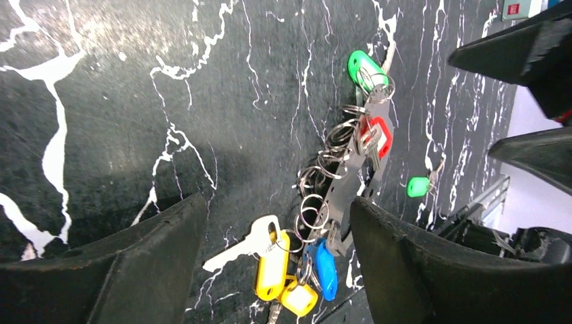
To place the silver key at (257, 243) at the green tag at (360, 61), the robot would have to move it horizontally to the right in the image.
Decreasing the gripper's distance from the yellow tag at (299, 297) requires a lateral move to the right.
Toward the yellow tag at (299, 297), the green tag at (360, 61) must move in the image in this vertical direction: down.
